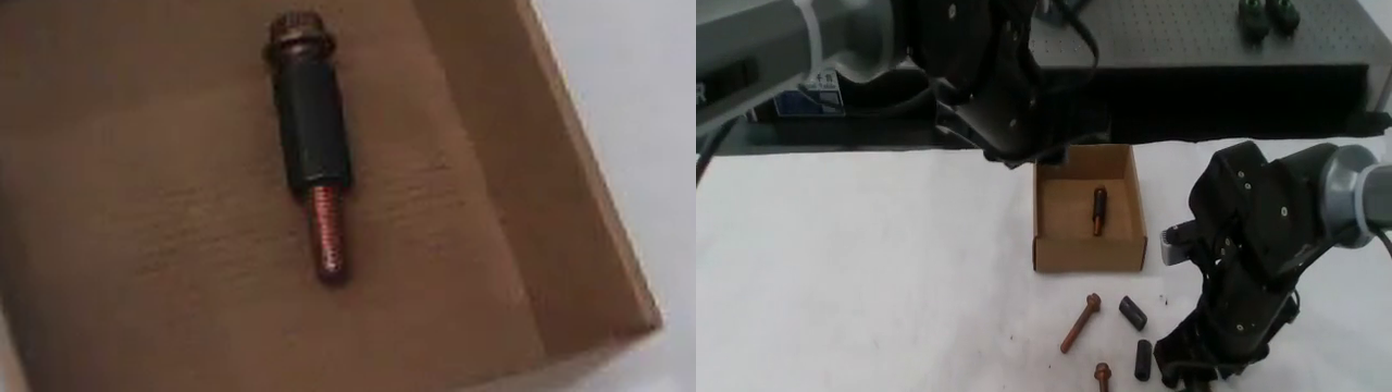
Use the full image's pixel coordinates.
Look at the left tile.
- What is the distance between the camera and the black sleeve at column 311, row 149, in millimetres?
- 334 millimetres
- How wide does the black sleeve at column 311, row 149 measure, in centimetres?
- 1.7 centimetres
